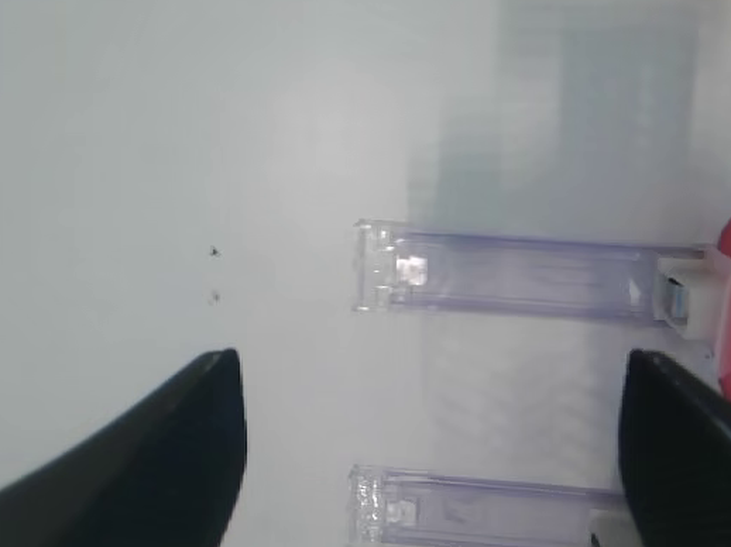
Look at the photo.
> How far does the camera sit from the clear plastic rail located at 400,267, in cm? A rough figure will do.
30 centimeters
